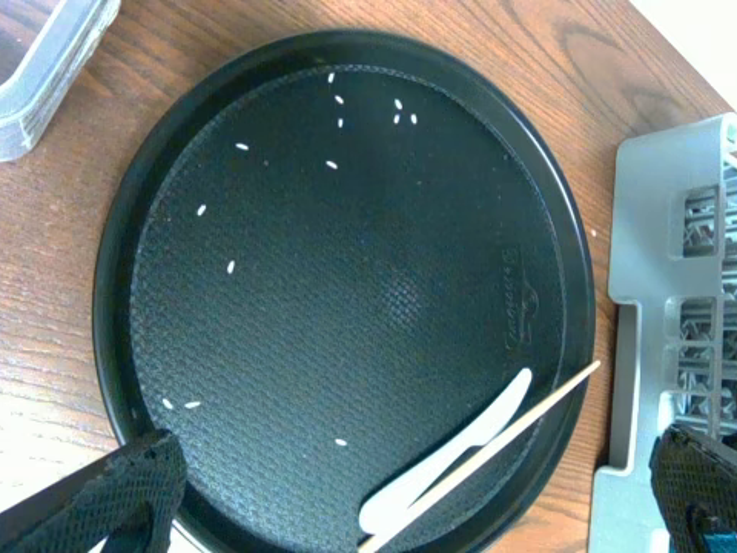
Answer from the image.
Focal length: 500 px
Of the two, point column 688, row 40 and point column 229, row 169, which is closest to the camera? -> Point column 229, row 169.
How far off is point column 229, row 169 from point column 399, row 56? -> Approx. 14.2 cm.
Which is more close to camera, point column 271, row 447 or point column 399, row 56? -> Point column 271, row 447.
